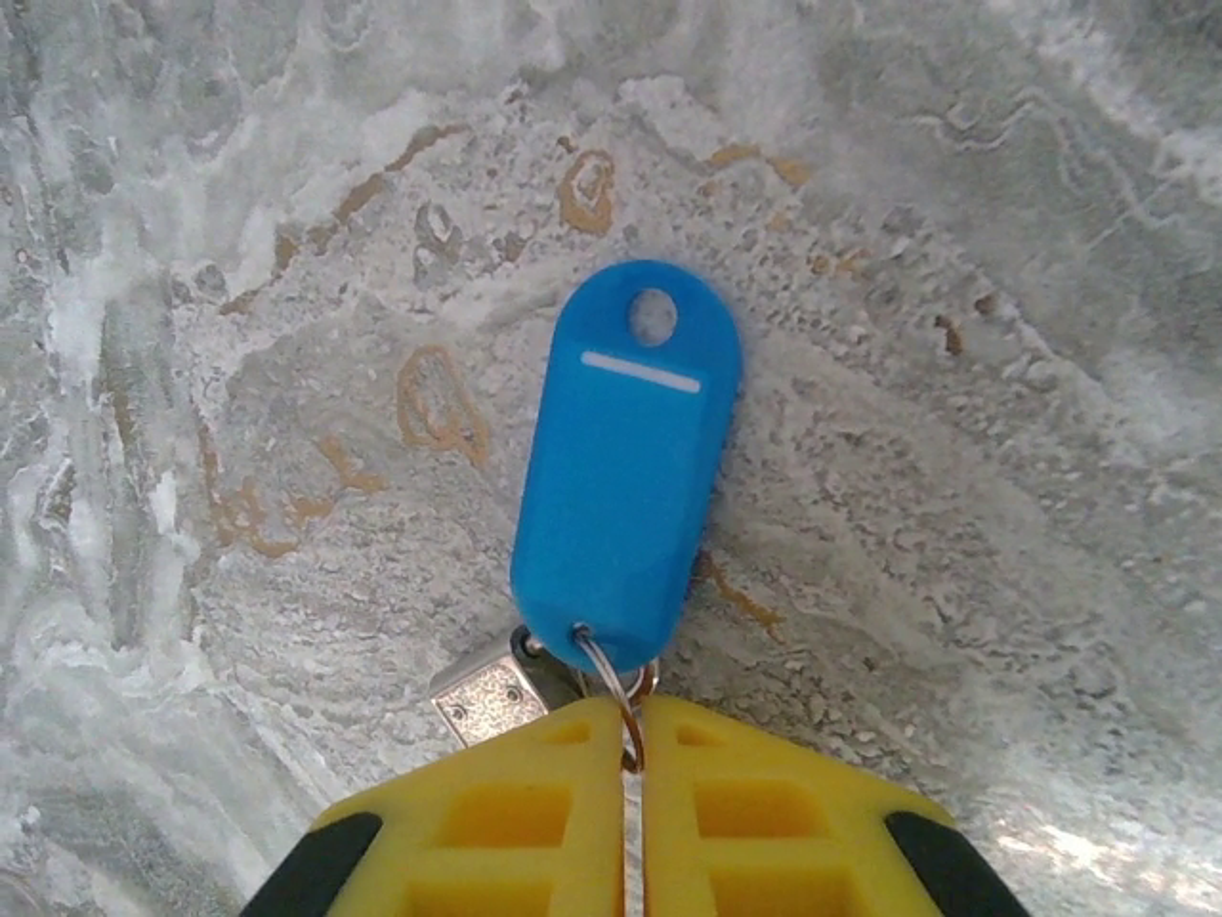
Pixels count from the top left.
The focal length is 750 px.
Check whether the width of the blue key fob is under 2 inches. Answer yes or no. Yes.
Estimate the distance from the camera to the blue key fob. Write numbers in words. Three inches.
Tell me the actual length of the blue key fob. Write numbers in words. Two inches.
